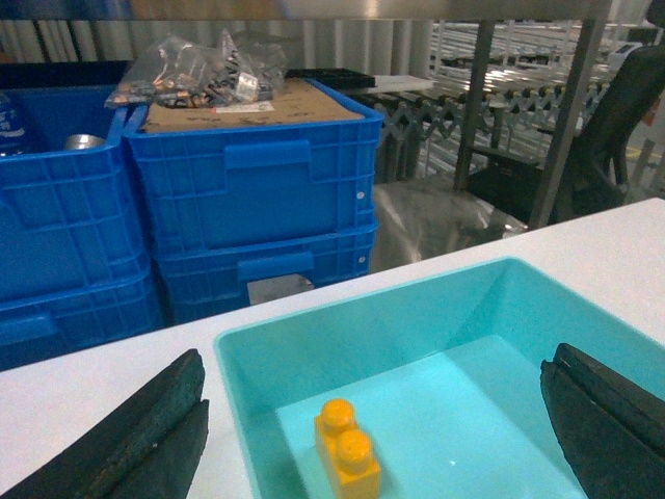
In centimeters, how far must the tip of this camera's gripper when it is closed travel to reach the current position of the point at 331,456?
23.3

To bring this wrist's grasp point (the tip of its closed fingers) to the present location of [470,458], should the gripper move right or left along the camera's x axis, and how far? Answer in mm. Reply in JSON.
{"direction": "right", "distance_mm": 97}

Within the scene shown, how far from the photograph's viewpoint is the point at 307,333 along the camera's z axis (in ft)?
1.195

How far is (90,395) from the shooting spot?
408mm

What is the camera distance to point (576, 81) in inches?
41.55

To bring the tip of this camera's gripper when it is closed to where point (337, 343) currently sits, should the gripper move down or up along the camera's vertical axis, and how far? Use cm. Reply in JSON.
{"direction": "down", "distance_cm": 5.4}

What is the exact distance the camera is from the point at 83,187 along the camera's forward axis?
429mm

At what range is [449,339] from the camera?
0.451 meters

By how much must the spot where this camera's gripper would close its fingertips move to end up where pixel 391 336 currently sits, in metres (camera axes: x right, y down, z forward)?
(0.039, 0.052, 0.312)

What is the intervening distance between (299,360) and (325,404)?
0.206 ft

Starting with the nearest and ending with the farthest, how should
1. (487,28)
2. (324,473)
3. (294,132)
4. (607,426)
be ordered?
1. (607,426)
2. (324,473)
3. (294,132)
4. (487,28)

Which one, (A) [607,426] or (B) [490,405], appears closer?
(A) [607,426]

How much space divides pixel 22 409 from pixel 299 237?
35.9 centimetres

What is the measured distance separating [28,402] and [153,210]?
0.781 feet

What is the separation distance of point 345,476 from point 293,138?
0.383m

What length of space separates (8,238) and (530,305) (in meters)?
0.537

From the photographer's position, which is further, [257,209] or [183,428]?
[257,209]

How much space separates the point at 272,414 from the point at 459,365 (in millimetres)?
196

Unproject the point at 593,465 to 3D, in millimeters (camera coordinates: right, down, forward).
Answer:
(50, 41, 84)

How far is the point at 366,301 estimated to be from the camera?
38.0 cm

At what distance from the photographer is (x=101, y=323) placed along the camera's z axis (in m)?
0.509

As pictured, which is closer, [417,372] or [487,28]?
[417,372]

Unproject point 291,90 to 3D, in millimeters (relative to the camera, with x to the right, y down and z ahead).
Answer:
(-95, -313, 775)

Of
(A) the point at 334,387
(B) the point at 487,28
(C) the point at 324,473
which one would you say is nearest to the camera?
(C) the point at 324,473

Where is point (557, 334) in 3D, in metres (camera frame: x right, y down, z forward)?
(0.206, 0.071, 0.403)

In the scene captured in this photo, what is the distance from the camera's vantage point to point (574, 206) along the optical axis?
145.4 cm

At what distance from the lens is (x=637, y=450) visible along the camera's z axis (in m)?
0.072
